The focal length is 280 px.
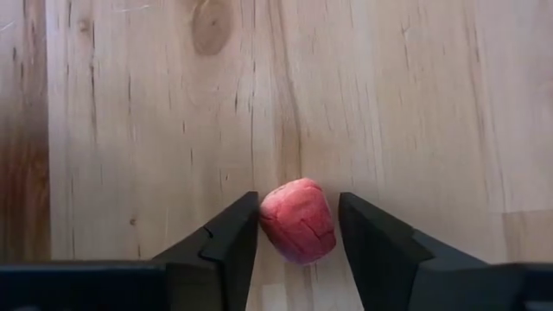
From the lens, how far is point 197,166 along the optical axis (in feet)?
0.366

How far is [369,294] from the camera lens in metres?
0.081

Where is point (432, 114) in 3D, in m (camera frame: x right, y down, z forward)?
(0.067, -0.019, 0.122)

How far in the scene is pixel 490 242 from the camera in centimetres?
11.9

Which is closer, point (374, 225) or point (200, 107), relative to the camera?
point (374, 225)

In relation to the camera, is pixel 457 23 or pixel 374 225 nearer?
pixel 374 225

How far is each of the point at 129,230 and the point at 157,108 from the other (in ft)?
0.161

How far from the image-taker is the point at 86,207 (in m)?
0.107

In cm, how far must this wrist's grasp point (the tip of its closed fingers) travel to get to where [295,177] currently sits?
1.3

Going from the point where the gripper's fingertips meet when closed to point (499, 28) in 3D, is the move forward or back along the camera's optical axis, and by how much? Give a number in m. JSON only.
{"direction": "forward", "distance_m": 0.019}

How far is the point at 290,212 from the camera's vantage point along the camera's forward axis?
92 millimetres

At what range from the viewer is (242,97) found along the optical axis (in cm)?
11.6

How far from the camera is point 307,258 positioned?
0.094 metres

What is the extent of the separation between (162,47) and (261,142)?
0.057 metres

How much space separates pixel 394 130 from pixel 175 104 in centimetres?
9.2

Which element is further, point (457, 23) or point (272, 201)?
point (457, 23)

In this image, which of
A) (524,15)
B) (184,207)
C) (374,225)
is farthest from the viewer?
(524,15)

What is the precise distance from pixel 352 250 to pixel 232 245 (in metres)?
0.045

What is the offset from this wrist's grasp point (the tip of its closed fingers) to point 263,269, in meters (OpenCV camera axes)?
(-0.016, 0.025, 0.001)

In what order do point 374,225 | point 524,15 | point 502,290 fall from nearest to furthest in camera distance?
point 502,290 < point 374,225 < point 524,15

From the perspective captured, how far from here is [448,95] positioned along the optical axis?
0.124 meters

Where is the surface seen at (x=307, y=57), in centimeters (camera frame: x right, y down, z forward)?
(1.2, -4.3, 12.0)

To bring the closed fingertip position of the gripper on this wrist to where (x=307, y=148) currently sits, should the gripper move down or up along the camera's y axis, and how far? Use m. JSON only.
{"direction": "up", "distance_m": 0.023}

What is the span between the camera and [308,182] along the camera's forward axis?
99mm

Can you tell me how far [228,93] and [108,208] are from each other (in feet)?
0.213

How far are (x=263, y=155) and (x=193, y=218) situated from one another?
37 mm

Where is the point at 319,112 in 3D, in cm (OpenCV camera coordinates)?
(1.7, -1.9, 11.8)
